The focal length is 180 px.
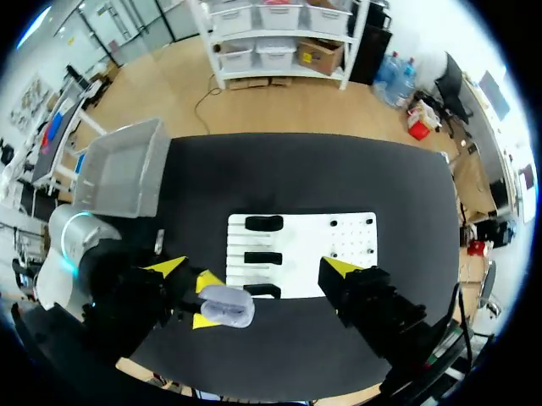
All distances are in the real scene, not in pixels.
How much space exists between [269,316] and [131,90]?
2.953m

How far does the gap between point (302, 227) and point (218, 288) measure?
0.217 meters

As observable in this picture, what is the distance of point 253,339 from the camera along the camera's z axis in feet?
0.889

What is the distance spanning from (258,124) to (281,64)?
58.9 centimetres

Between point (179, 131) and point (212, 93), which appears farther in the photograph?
point (212, 93)

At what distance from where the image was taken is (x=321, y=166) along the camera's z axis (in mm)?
357

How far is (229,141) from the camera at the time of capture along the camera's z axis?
396 millimetres

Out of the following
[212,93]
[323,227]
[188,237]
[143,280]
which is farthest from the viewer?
[212,93]

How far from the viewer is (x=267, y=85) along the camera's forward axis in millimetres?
1416

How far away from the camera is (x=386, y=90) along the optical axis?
114.8 centimetres

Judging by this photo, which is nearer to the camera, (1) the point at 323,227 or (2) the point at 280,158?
(1) the point at 323,227

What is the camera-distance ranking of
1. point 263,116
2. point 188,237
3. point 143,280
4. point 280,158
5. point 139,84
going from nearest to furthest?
point 143,280 < point 188,237 < point 280,158 < point 263,116 < point 139,84

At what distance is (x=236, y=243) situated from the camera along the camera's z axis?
323mm

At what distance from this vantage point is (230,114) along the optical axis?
1.353 metres

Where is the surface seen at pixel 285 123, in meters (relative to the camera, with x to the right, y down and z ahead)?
(0.191, -0.569, 1.281)

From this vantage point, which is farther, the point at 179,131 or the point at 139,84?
the point at 139,84

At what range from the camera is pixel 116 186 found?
40.4cm

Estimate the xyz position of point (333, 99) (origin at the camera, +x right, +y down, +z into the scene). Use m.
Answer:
(0.634, -0.860, 1.309)

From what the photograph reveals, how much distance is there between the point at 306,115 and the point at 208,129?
79.3 centimetres

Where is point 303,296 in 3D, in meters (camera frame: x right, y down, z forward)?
(0.078, 0.181, 0.284)

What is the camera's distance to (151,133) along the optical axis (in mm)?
388

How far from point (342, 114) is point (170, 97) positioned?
5.581 ft

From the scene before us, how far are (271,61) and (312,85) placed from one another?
1.512 ft
